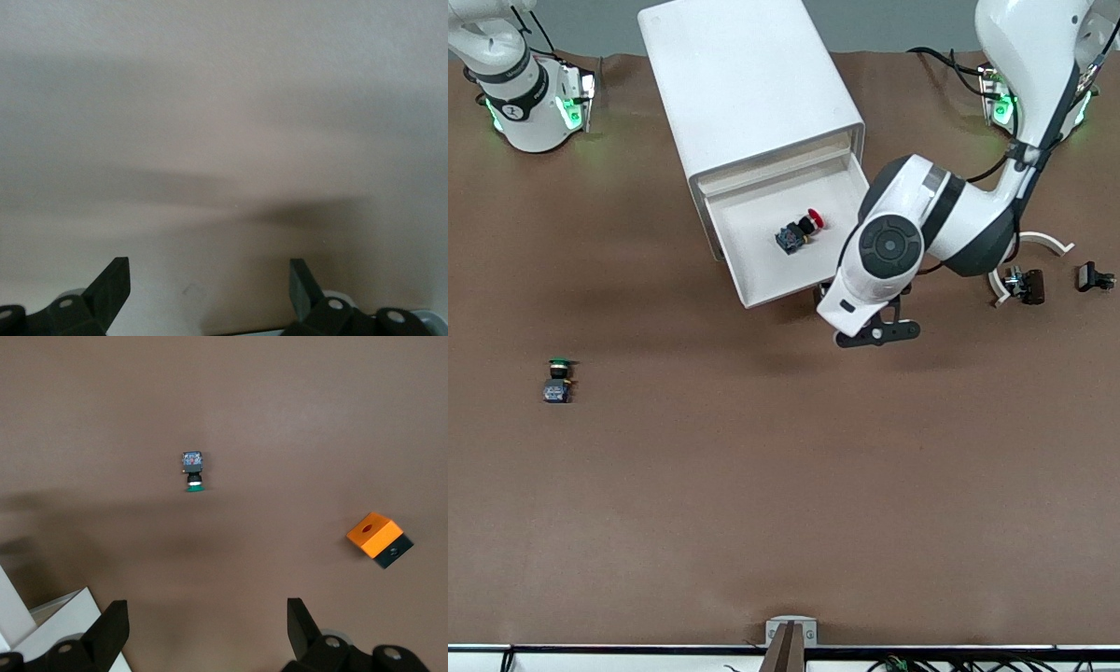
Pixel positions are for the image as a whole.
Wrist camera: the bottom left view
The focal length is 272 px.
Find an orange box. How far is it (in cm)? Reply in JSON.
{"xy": [377, 539], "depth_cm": 49.2}
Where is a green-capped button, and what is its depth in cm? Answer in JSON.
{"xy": [193, 470], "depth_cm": 53.6}
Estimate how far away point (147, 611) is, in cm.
63.3
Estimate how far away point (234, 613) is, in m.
0.621
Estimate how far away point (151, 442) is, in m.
0.557
